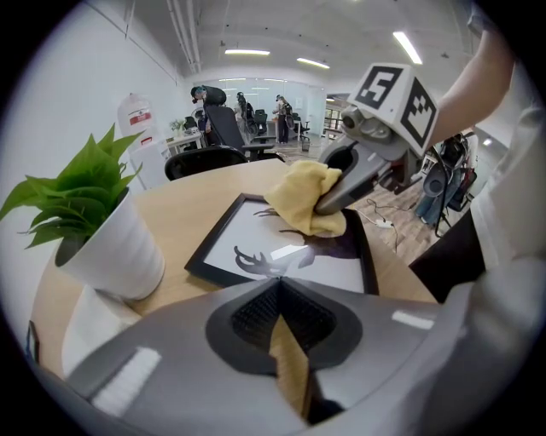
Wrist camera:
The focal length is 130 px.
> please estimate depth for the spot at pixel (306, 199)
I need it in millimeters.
146mm
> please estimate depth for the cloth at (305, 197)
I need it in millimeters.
145mm
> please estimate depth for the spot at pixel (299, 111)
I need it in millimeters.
4122mm
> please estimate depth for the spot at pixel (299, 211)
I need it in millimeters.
149mm
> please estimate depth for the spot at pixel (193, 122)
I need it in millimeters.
2436mm
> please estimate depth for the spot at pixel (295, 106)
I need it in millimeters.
3951mm
